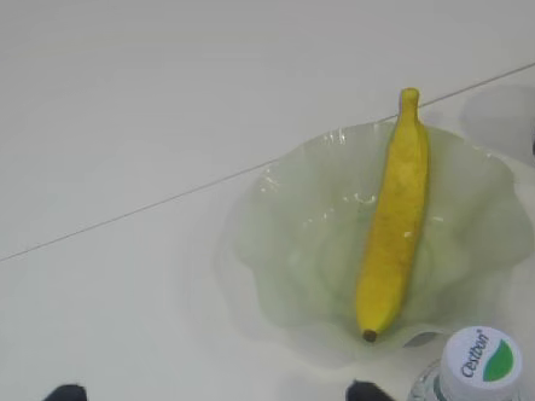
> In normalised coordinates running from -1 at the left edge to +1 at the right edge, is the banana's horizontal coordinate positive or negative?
positive
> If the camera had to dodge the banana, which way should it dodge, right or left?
left
